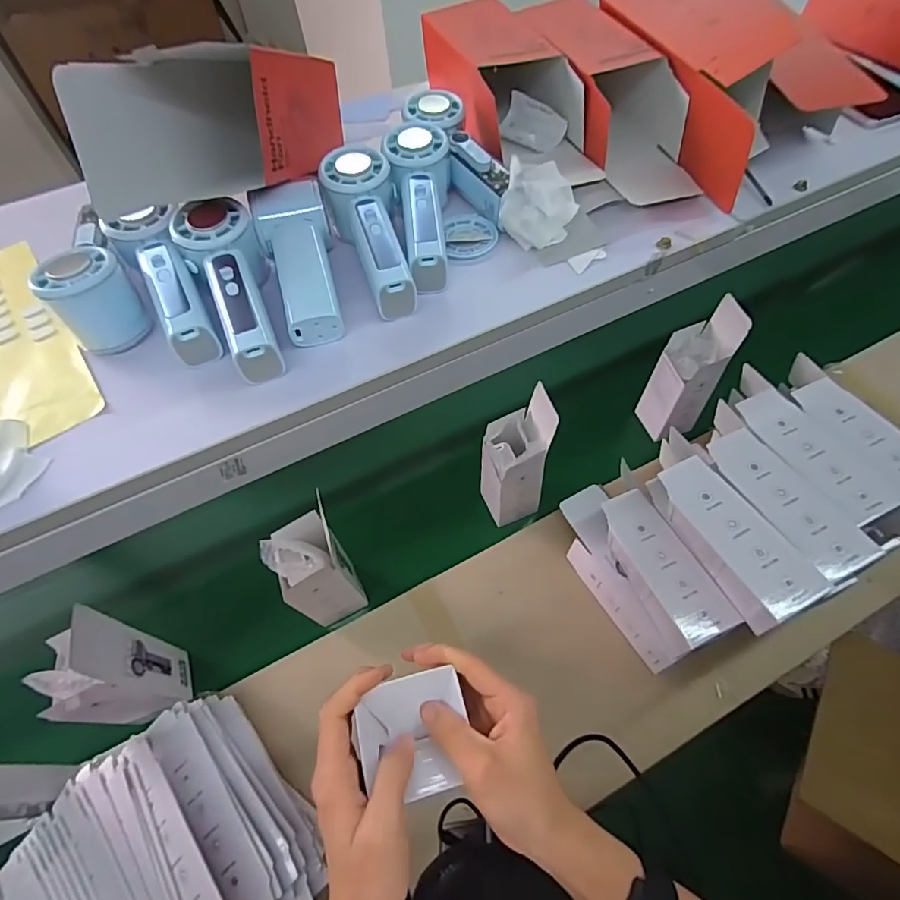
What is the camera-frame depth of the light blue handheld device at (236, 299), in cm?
38.7
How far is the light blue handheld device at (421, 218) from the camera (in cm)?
43.5
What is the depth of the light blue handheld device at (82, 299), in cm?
38.0
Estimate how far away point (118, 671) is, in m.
0.564
